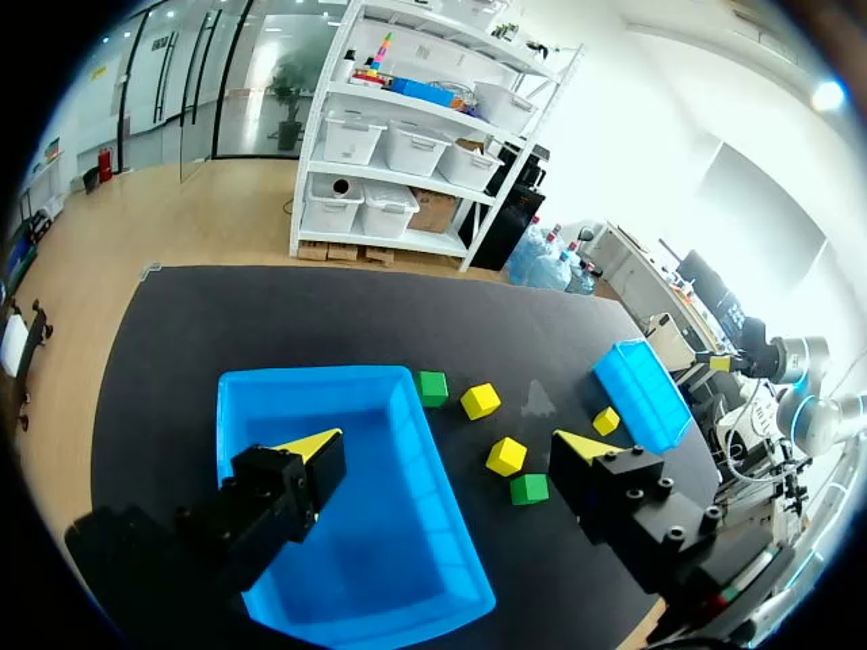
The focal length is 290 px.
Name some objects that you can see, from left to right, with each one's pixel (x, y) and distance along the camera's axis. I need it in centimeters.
- white plastic storage bin: [325, 211]; 127.4 cm
- white plastic storage bin: [351, 137]; 102.4 cm
- white metal shelf: [377, 168]; 117.2 cm
- white plastic storage bin: [388, 210]; 138.1 cm
- white plastic storage bin: [412, 149]; 116.3 cm
- green cube: [431, 386]; 30.9 cm
- cardboard box: [436, 213]; 163.5 cm
- white metal shelf: [449, 243]; 175.2 cm
- white plastic storage bin: [462, 167]; 130.9 cm
- yellow cube: [478, 401]; 31.5 cm
- white plastic storage bin: [500, 106]; 108.9 cm
- white metal shelf: [500, 133]; 119.4 cm
- yellow cube: [505, 458]; 27.8 cm
- green cube: [527, 489]; 26.1 cm
- large plastic water bottle: [553, 272]; 166.4 cm
- yellow cube: [607, 420]; 38.1 cm
- large blue plastic tray: [654, 412]; 37.5 cm

